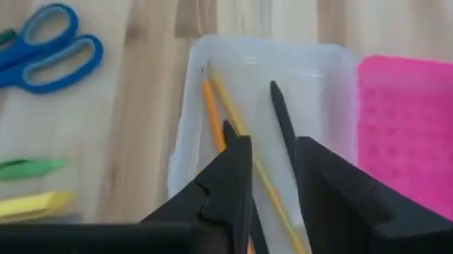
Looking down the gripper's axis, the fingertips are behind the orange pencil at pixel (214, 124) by 17 centimeters.
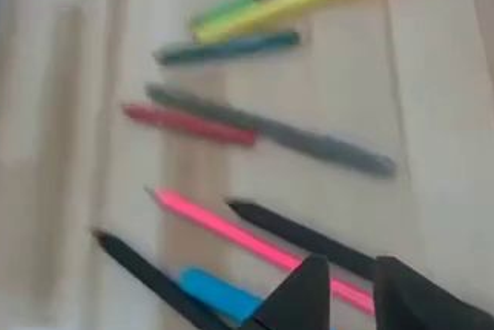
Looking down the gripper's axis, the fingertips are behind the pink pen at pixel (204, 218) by 14 centimeters.
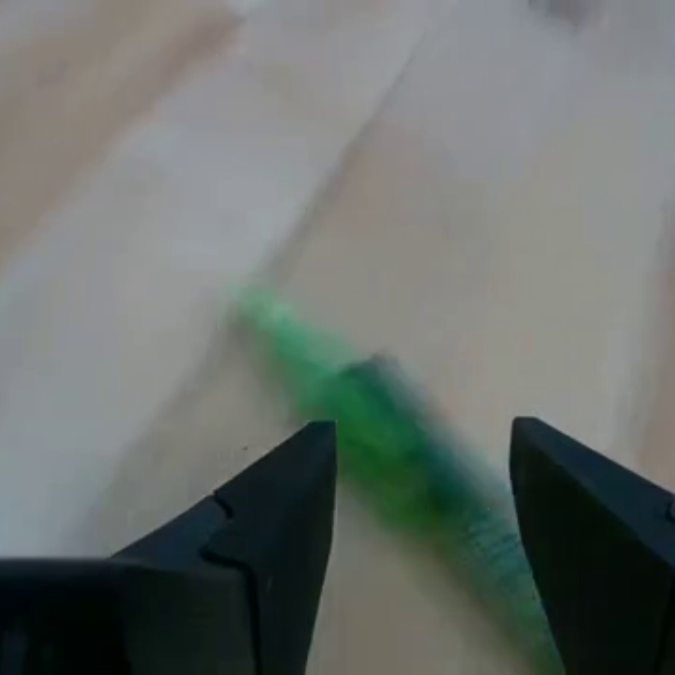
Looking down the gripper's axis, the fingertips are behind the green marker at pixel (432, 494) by 1 centimeter.
